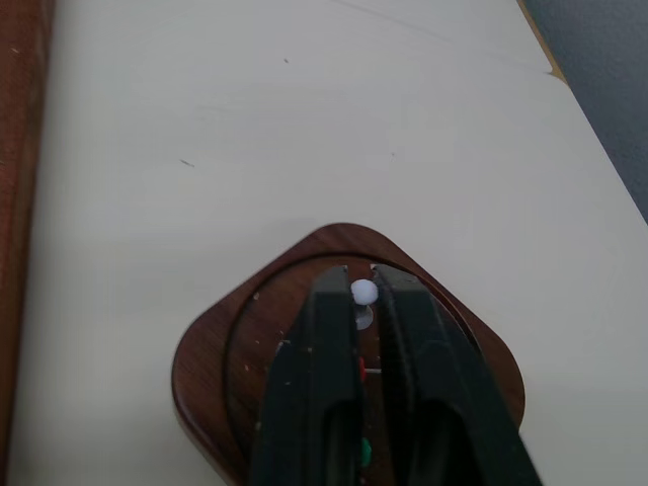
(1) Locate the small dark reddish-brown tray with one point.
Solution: (218,354)
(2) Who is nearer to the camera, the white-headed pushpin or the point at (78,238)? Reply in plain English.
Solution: Weighing the white-headed pushpin against the point at (78,238) for camera distance, the nearer is the white-headed pushpin.
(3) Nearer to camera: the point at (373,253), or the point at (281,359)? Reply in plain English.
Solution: Between the point at (373,253) and the point at (281,359), the one more in the foreground is the point at (281,359).
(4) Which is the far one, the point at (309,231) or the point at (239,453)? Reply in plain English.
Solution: Between the point at (309,231) and the point at (239,453), the more distant from the lens is the point at (309,231).
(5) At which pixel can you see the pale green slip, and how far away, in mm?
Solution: I'd need a view that shows the pale green slip, and this one doesn't.
